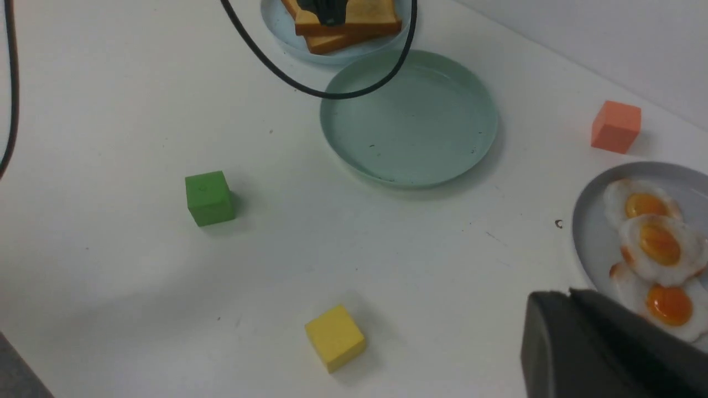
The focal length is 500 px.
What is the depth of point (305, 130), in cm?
54.1
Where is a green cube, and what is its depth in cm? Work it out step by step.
Position in the image: (208, 197)
Edges: (204, 173), (214, 223)
Size in pixels = sqrt((214 - 204)^2 + (223 - 173)^2) = 51 px
Actual size: about 4.8 cm
Distance from the camera = focal length * actual size / size in pixels = 500 * 4.8 / 51 = 47.1 cm
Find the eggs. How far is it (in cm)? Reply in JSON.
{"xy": [655, 242], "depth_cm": 44.6}
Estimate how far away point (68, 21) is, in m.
0.627
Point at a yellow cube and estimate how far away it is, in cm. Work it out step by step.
Position in the image: (335, 336)
Edges: (321, 314), (350, 360)
Size in pixels = sqrt((350 - 321)^2 + (360 - 314)^2) = 54 px
Actual size: about 4.4 cm
Distance from the camera = focal length * actual size / size in pixels = 500 * 4.4 / 54 = 40.7 cm
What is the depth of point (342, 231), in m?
0.477
